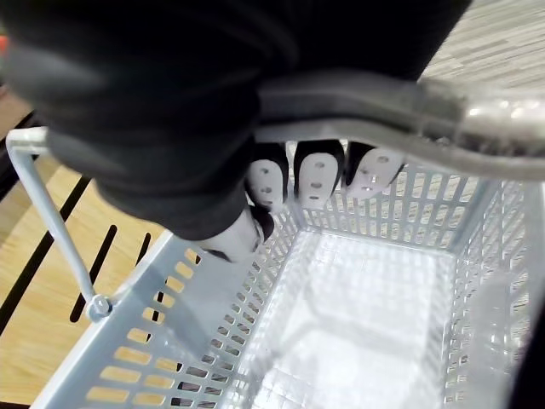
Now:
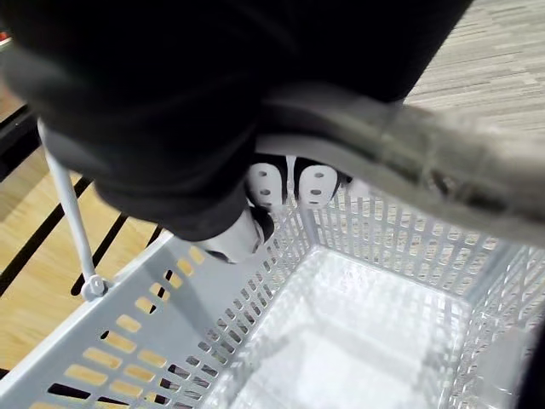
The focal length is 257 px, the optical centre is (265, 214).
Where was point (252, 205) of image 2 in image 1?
on the gripper
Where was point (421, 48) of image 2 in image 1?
on the gripper
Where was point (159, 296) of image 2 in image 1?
hidden
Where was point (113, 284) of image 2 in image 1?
moved
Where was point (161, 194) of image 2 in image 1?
on the gripper
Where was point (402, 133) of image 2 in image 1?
moved
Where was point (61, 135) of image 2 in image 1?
on the gripper
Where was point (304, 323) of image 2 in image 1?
[363, 268]
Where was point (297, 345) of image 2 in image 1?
[364, 289]
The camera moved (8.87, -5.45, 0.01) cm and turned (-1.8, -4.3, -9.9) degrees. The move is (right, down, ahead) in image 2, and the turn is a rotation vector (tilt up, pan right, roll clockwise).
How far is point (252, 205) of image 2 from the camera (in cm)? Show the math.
Same point in image 1: it moves with the camera, so can't triangulate
Depth ≈ 10.6 cm
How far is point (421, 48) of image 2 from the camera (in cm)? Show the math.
Same point in image 1: it moves with the camera, so can't triangulate
Depth ≈ 5.6 cm
